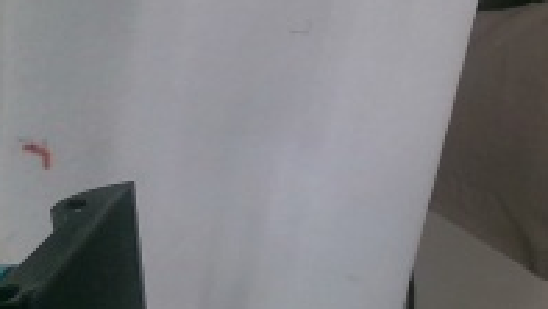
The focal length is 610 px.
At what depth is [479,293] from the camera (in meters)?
0.979

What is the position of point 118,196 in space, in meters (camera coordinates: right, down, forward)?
(-0.026, 0.007, 0.103)

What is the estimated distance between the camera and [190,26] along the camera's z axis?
0.706 feet

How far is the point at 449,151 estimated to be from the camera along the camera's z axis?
41.2 cm

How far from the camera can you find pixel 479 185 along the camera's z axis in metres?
0.410

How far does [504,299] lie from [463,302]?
0.241 ft

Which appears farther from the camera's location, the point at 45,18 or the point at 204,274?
the point at 204,274

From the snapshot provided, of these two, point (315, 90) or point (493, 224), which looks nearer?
point (315, 90)

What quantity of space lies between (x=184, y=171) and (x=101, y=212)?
13.0cm

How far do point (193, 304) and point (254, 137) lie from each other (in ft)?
0.230

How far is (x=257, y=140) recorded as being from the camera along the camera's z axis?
0.224 metres

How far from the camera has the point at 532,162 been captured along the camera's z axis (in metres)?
0.380

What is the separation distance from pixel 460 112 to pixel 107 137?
25.7 centimetres

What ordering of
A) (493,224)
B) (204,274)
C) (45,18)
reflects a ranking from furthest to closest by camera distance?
(493,224) → (204,274) → (45,18)

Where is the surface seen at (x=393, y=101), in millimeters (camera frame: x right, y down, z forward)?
(44, -19, 225)

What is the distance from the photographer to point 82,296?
0.277 ft

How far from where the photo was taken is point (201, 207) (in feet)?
0.746

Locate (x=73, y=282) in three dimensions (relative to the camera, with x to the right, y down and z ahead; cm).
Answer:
(-2.7, 1.8, 8.2)

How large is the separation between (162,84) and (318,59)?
56 mm

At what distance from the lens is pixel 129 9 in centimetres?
21.3

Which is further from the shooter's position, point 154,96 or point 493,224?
point 493,224

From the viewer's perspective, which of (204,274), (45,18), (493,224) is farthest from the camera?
(493,224)
